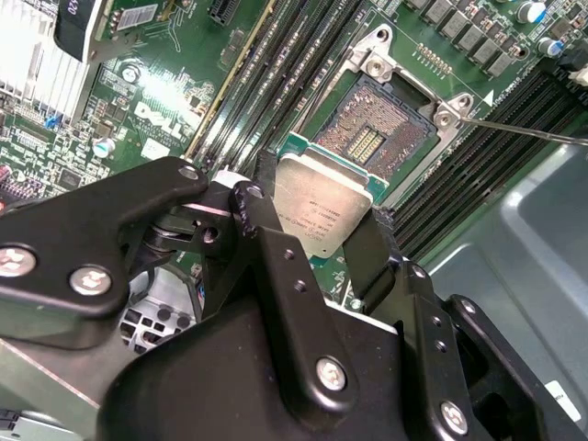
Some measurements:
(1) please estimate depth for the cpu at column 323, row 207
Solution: Approximately 0.148m.
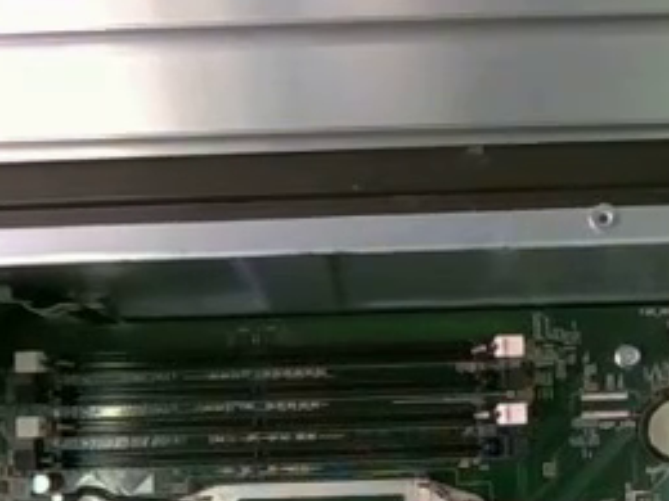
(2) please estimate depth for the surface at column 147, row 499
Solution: Approximately 0.315m.
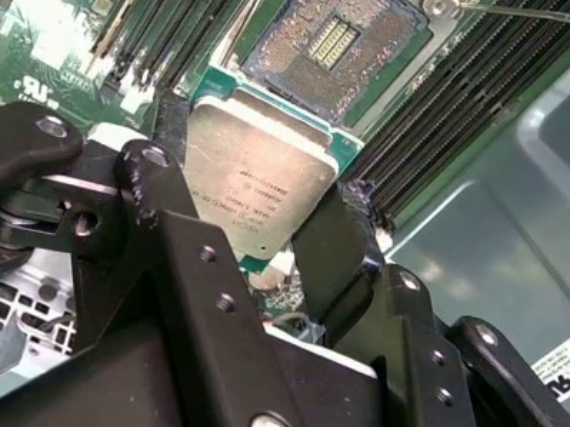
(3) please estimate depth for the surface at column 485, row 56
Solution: Approximately 0.245m.
